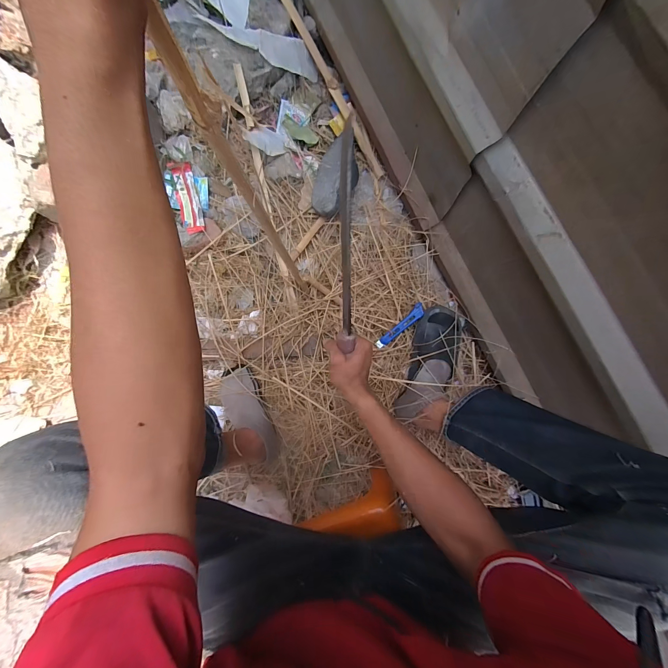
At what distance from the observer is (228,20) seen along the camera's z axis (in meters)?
0.829

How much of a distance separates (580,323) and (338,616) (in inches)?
21.24

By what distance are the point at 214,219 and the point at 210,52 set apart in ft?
1.410

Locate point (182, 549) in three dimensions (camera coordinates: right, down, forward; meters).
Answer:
(-0.103, 0.146, 0.201)

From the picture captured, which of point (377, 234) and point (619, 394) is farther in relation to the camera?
point (377, 234)

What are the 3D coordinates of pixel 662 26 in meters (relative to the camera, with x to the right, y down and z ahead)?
(0.320, -0.300, 0.288)

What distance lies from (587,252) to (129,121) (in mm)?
588

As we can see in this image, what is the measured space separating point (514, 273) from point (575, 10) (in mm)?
371

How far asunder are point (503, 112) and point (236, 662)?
790mm

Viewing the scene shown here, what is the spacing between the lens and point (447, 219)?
2.370 ft

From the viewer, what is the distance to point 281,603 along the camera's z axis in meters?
0.417

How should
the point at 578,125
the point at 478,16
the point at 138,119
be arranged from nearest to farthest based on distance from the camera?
1. the point at 138,119
2. the point at 578,125
3. the point at 478,16

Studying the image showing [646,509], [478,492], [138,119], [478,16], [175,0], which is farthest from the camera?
[175,0]

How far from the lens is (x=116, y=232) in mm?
159

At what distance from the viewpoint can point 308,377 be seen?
2.391 ft

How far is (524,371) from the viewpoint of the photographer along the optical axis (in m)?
0.702

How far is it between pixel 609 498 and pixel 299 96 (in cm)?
112.3

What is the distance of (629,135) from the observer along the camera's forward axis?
13.97 inches

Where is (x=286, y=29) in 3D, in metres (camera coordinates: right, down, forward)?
(-0.135, -0.872, 0.847)

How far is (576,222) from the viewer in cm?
45.7

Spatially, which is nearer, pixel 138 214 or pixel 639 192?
pixel 138 214

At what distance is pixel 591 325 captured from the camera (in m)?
0.476

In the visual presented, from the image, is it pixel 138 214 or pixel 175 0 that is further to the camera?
pixel 175 0
